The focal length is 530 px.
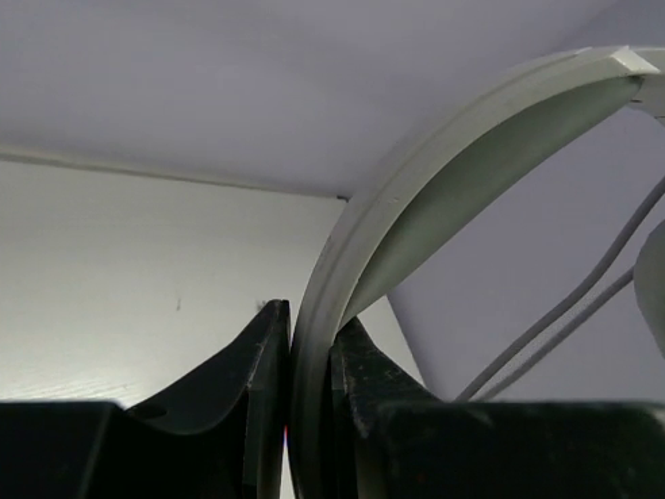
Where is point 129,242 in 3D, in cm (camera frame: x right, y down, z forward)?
(-24.9, -0.8, 64.4)

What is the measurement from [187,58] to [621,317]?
67.3 centimetres

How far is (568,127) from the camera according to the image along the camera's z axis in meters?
0.129

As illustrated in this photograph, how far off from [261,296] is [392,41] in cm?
38.5

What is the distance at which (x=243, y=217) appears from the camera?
817 millimetres

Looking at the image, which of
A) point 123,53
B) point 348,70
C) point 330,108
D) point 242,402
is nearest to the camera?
point 242,402

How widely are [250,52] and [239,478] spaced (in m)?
0.583

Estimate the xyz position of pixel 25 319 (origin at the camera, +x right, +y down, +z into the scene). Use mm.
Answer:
(-301, 69, 511)

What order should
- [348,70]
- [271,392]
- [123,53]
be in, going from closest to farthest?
[271,392]
[123,53]
[348,70]

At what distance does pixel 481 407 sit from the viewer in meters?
0.033

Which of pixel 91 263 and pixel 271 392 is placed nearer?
pixel 271 392

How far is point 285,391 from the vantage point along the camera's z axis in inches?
4.80

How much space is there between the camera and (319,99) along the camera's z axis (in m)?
0.719

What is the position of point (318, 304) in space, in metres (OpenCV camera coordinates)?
(-0.003, 0.012, 0.114)

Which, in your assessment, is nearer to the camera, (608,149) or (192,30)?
(192,30)

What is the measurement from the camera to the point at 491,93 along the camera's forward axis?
0.379 ft

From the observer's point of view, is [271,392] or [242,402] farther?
[271,392]

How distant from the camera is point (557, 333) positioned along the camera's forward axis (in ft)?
2.660

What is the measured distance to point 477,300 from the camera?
89.5cm

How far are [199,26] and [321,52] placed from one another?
6.27 inches

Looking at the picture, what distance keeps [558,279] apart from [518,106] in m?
0.767

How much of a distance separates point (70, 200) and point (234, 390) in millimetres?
607

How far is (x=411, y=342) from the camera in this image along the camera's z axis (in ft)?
3.185
